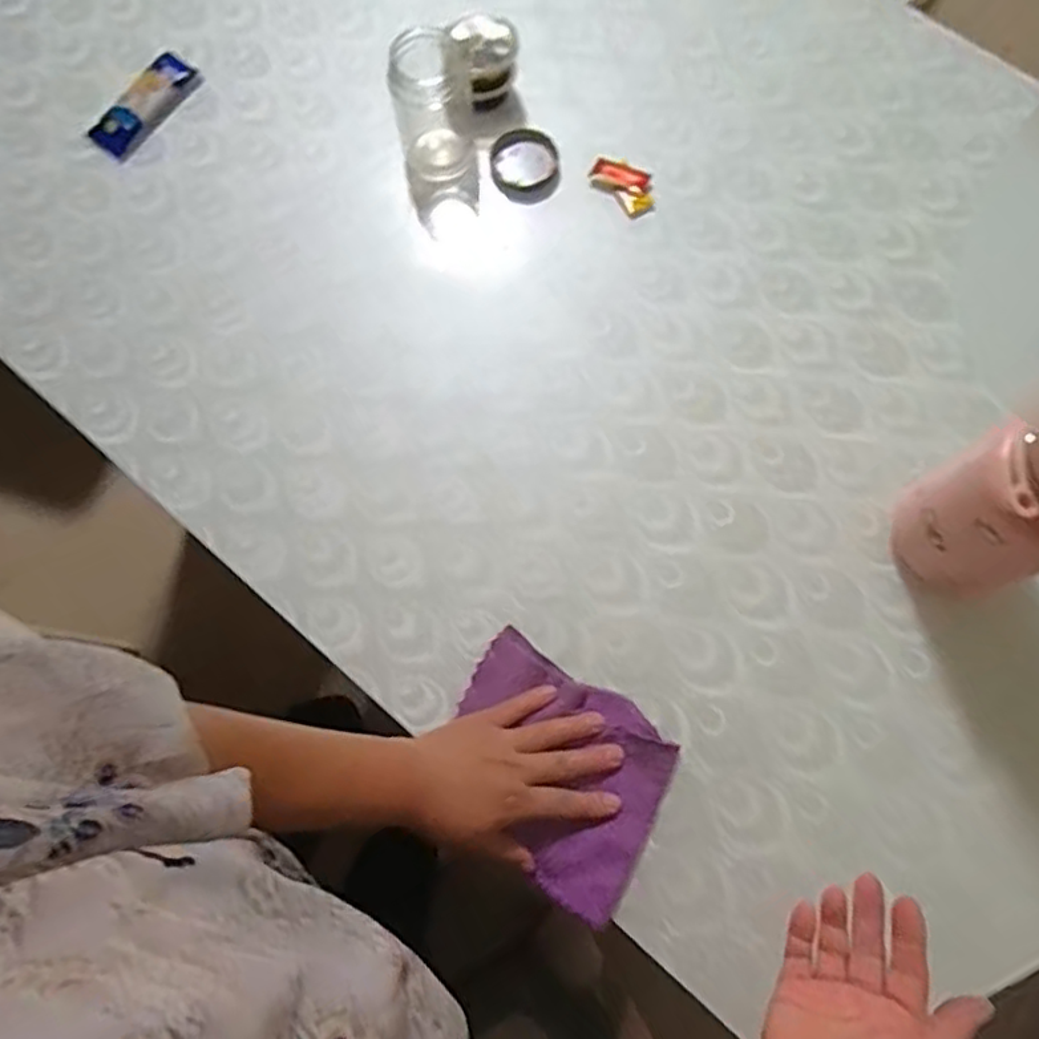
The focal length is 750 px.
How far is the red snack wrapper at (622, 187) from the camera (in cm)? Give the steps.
Endpoints: (595, 160), (652, 209)
Physical size ≈ 7.2 cm
Size in pixels = √((652 - 595)² + (209 - 160)²) = 75 px
Depth = focal length · physical size / size in pixels = 750 · 7.2 / 75 = 72.0 cm
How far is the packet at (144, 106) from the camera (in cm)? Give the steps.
Endpoints: (186, 62), (100, 149)
Physical size ≈ 12.0 cm
Size in pixels = √((186 - 100)² + (149 - 62)²) = 122 px
Depth = focal length · physical size / size in pixels = 750 · 12.0 / 122 = 73.8 cm
